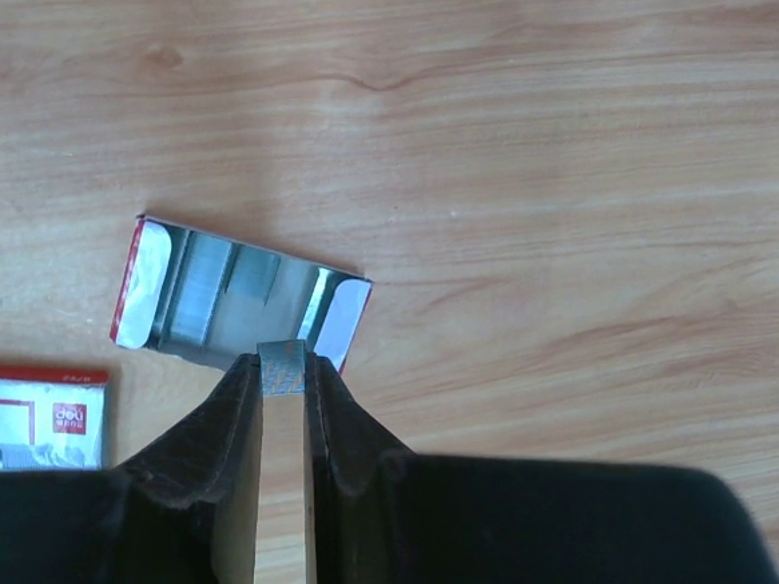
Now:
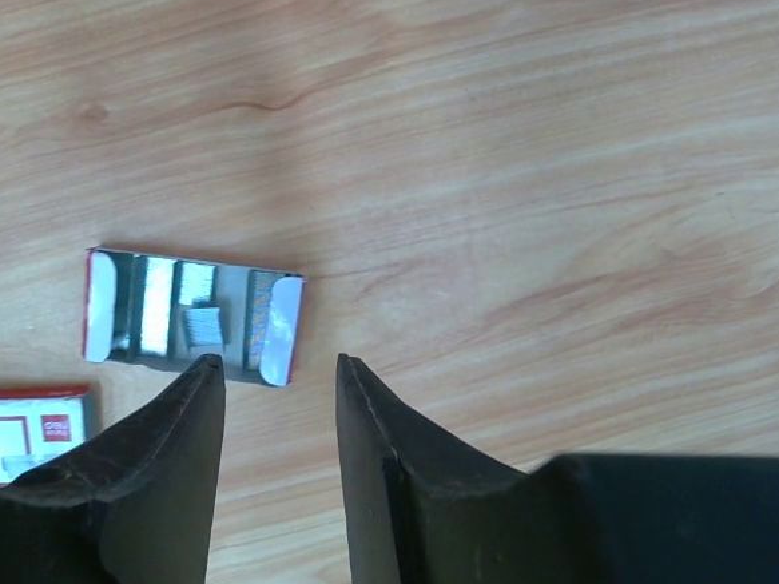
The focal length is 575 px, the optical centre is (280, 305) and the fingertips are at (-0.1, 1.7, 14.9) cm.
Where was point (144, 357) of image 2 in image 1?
[178, 346]
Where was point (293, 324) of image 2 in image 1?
[351, 329]
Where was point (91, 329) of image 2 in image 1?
[128, 309]
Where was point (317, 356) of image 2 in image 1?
[368, 366]
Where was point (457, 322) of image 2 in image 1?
[518, 348]
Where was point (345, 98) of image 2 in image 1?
[454, 91]
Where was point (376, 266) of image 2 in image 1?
[449, 279]
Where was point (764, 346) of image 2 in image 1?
out of view
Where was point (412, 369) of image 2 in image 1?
[463, 390]
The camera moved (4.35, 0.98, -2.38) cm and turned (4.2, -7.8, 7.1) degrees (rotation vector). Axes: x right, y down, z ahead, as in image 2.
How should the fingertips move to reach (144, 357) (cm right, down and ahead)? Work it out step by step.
In image 1: (178, 346)
Lens distortion: small
With the camera's turn undone = (178, 346) rotated by (-4.2, 7.8, -7.1) degrees = (265, 395)
Disparity in x = 265 - 144 = 121 px
Pixels from centre = 265 - 280 = -15 px
Depth = (focal length * move right - pixels from centre * move ahead) / disparity = (575 * 4.35 - (-15) * (-2.38)) / 121 = (2501.25 - 35.7) / 121 = 2465.55 / 121 = 20.4 cm
Right of the camera = (x - centre x) * depth / focal length = (144 - 280) * 20.4 / 575 = -4.8 cm
Down from the camera = (y - centre y) * depth / focal length = (357 - 305) * 20.4 / 575 = 1.8 cm
From the fingertips = (right, down, depth) - fingertips = (-4.8, 1.8, 20.4) - (-0.1, 1.7, 14.9) = (-4.7, 0.1, 5.5) cm
Between the fingers? no
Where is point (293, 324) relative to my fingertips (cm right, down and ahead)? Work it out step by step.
In image 1: (351, 329)
Lens distortion: small
With the camera's turn undone = (351, 329) rotated by (-4.2, 7.8, -7.1) degrees = (438, 358)
Disparity in x = 438 - 293 = 145 px
Pixels from centre = 438 - 280 = 158 px
Depth = (focal length * move right - pixels from centre * move ahead) / disparity = (575 * 4.35 - 158 * (-2.38)) / 145 = (2501.25 - (-376.04)) / 145 = 2877.29 / 145 = 19.8 cm
Right of the camera = (x - centre x) * depth / focal length = (293 - 280) * 19.8 / 575 = 0.4 cm
Down from the camera = (y - centre y) * depth / focal length = (324 - 305) * 19.8 / 575 = 0.7 cm
From the fingertips = (right, down, depth) - fingertips = (0.4, 0.7, 19.8) - (-0.1, 1.7, 14.9) = (0.5, -1.0, 4.9) cm
Between the fingers? no
